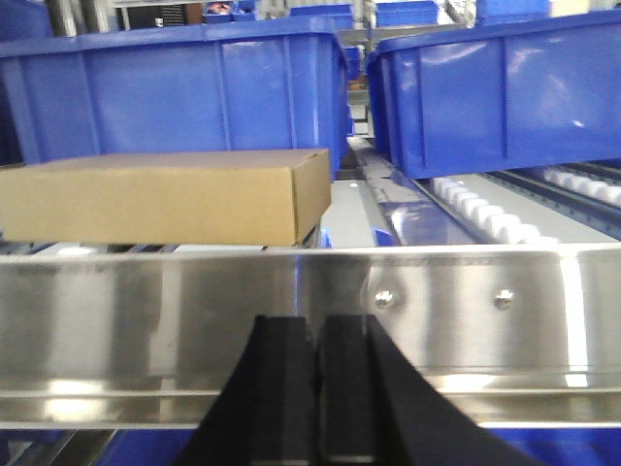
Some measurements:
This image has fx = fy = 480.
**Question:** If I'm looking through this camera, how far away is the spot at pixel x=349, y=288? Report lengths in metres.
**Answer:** 0.240 metres

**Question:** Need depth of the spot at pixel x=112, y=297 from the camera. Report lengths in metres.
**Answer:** 0.249 metres

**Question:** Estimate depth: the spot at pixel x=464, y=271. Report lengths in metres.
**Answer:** 0.236 metres

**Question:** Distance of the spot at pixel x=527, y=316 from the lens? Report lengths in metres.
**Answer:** 0.237 metres

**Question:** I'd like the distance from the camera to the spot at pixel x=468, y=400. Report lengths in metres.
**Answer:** 0.242 metres

